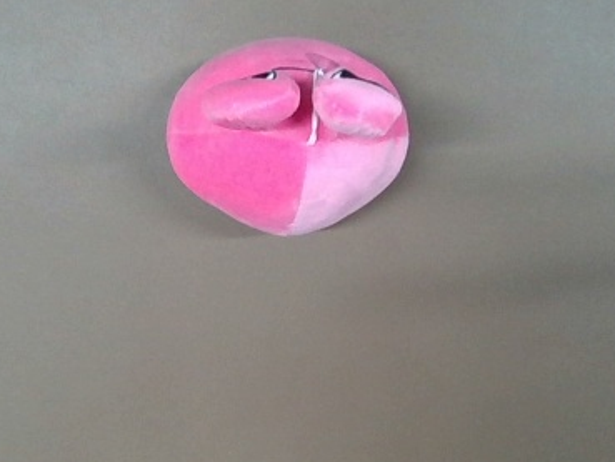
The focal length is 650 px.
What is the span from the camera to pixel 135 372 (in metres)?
0.605

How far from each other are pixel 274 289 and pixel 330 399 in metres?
0.122

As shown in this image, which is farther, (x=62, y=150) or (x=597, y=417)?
(x=597, y=417)

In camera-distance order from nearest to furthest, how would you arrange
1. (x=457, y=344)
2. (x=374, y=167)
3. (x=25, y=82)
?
(x=374, y=167) < (x=25, y=82) < (x=457, y=344)

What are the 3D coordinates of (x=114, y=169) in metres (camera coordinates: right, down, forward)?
(-0.174, -0.055, 0.579)

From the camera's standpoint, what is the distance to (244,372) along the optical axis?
609mm

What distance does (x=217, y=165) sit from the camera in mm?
460

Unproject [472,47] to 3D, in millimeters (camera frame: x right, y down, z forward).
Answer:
(143, -158, 584)

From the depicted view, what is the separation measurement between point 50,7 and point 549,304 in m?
0.522

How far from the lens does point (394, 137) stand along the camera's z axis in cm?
47.5

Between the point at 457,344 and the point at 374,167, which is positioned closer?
the point at 374,167

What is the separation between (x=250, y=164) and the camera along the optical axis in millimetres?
451

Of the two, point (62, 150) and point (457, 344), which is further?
point (457, 344)

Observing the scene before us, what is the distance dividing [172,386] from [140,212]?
169 mm

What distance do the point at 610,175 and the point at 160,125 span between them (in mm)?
408

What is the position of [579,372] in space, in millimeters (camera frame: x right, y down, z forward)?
(262, 138, 628)

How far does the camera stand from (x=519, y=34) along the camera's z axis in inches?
23.02

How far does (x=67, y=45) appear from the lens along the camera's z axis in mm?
565

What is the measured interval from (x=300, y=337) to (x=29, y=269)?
0.858 feet

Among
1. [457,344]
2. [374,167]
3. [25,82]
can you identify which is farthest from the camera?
[457,344]

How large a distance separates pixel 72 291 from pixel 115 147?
0.139m

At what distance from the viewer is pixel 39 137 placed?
57.1 cm

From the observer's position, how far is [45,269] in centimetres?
58.6
